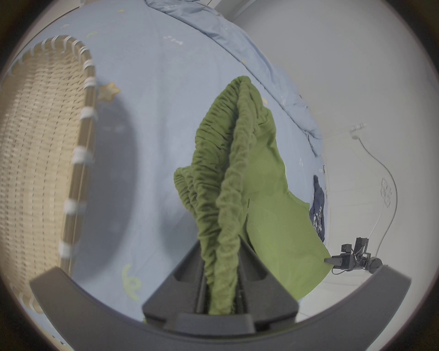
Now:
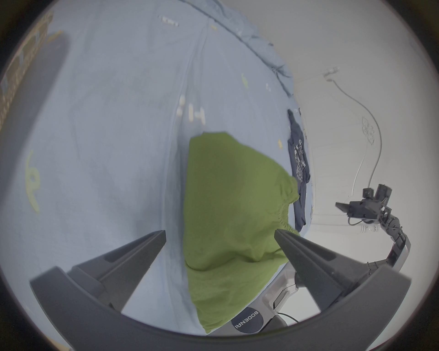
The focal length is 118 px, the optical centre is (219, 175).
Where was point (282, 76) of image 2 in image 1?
[313, 138]
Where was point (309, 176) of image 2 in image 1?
[323, 238]
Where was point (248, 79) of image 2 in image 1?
[287, 162]
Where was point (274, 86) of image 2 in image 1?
[306, 154]
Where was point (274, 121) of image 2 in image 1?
[302, 198]
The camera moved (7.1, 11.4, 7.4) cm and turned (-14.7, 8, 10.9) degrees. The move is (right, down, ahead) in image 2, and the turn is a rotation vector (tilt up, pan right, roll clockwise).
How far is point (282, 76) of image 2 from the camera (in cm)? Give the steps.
Match in image 1: (313, 138)
Lens distortion: too large to triangulate
Depth by eye ≈ 57.7 cm
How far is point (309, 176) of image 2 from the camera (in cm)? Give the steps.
Match in image 1: (323, 238)
Lens distortion: too large to triangulate
Depth by eye ≈ 60.1 cm
